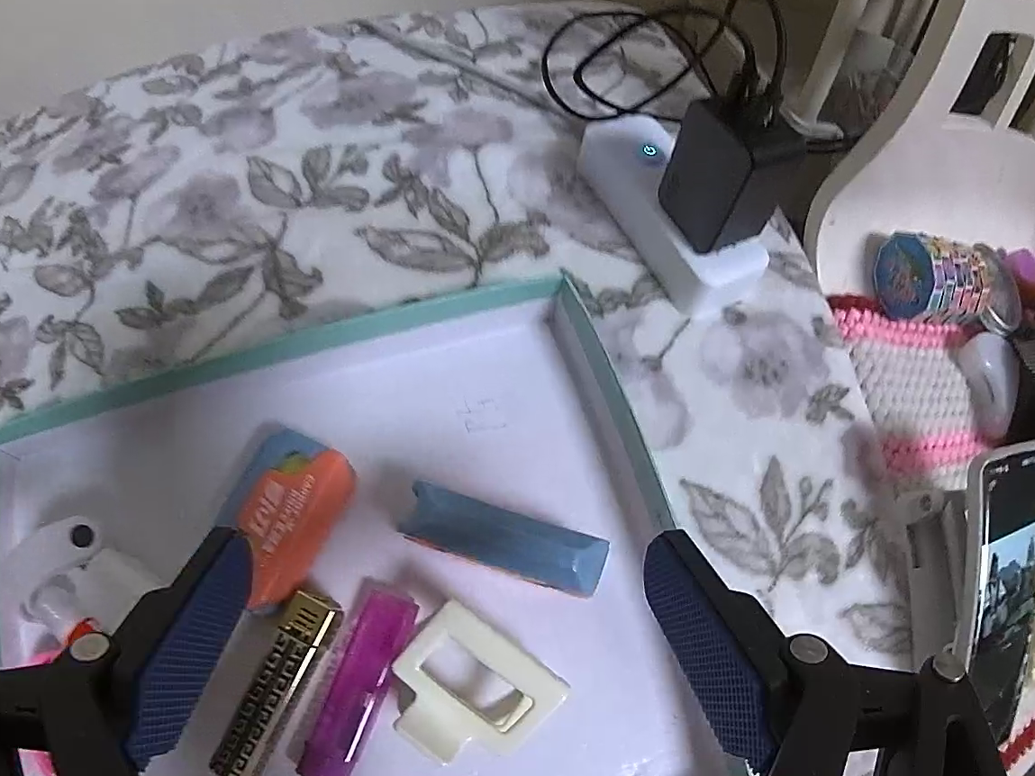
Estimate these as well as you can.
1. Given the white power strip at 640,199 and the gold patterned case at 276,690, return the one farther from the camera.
white power strip
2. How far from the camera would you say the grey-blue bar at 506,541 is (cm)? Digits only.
16.8
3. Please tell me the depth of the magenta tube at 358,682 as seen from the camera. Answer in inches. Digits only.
6.9
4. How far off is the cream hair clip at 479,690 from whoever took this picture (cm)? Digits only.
18.2
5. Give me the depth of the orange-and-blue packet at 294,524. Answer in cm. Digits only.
19.0
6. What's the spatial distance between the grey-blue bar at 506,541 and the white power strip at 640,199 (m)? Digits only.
0.180
